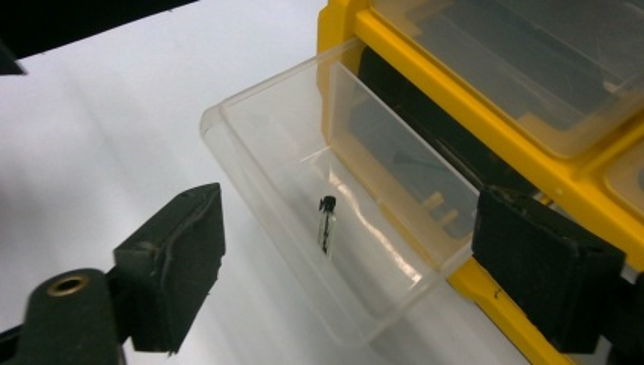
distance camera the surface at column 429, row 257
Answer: 8.4 inches.
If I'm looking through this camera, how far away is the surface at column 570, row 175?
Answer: 4.6 inches.
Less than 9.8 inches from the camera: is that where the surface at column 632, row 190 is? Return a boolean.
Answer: True
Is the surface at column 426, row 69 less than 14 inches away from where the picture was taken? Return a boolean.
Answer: True
